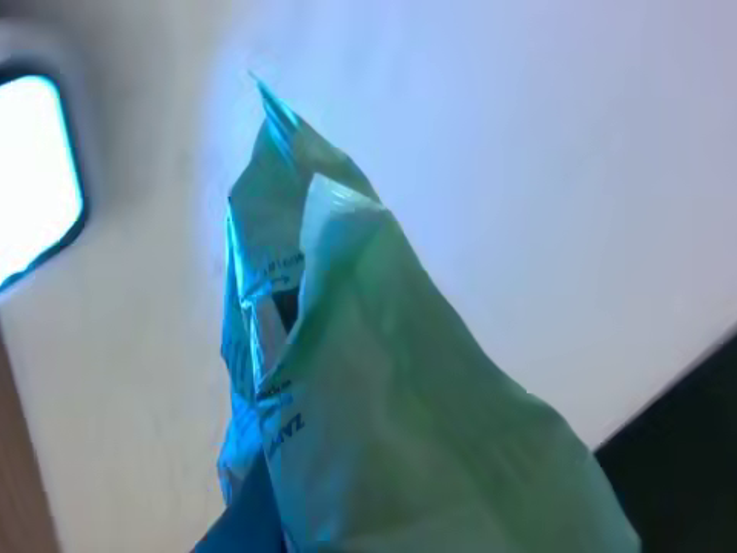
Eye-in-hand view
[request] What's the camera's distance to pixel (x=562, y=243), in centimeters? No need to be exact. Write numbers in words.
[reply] twenty-one centimetres
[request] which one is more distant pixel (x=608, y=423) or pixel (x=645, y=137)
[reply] pixel (x=608, y=423)
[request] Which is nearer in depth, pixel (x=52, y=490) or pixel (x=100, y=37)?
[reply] pixel (x=100, y=37)
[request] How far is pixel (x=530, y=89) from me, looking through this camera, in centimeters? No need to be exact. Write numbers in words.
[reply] eighteen centimetres
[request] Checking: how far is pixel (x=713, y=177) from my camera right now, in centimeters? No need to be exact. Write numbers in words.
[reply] nineteen centimetres
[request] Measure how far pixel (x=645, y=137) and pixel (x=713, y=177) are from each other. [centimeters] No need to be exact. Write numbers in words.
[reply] three centimetres
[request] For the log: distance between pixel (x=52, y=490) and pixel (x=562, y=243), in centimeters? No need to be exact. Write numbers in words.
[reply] forty-nine centimetres
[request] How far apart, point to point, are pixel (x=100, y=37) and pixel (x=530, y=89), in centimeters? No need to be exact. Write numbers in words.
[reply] sixteen centimetres
